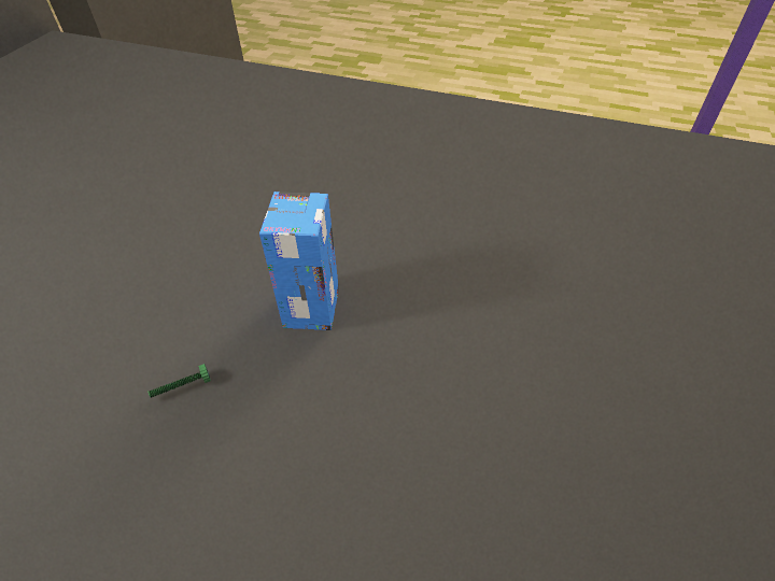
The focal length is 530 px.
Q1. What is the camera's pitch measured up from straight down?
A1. 42 deg

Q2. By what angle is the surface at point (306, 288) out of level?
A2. 90 deg

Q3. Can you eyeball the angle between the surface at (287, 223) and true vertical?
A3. 90 deg

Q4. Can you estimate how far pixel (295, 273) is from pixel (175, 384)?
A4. 10.5 cm

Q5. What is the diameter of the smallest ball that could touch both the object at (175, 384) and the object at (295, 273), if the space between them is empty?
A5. 5.8 cm

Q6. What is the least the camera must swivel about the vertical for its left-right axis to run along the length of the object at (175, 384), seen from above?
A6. 26 deg

